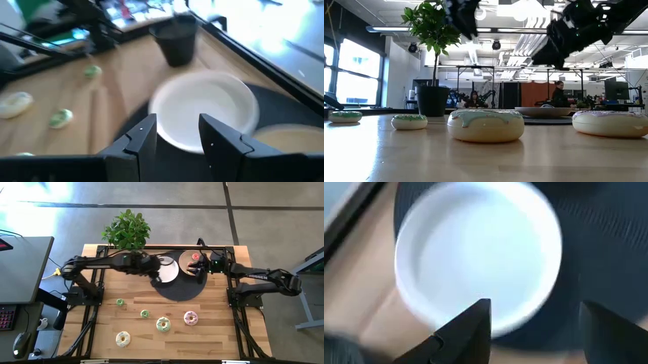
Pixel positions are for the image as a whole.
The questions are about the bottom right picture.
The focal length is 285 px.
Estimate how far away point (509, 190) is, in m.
0.350
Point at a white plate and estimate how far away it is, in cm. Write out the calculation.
Pixel: (478, 249)
Endpoints: (398, 239), (559, 265)
Span in pixels = √((559 − 398)² + (265 − 239)²) = 163 px
Real span ≈ 19.5 cm
Distance = focal length × real span ÷ span in pixels = 285 × 19.5 ÷ 163 = 34.1 cm
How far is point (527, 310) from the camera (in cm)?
31.2
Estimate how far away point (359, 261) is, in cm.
36.4
